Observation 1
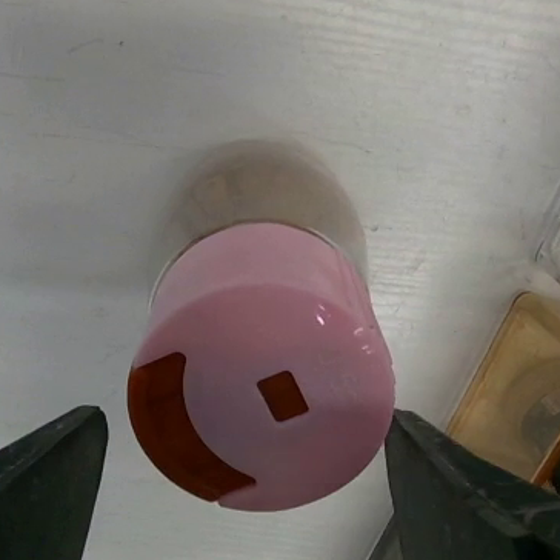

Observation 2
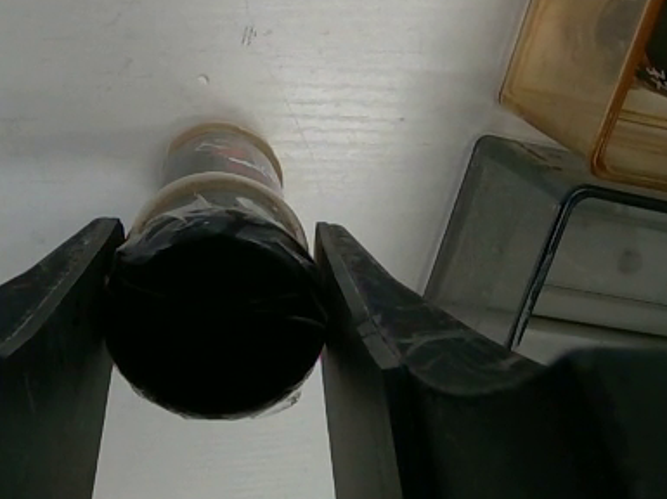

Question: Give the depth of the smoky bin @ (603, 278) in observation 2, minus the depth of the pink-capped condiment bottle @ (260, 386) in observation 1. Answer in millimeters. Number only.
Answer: 152

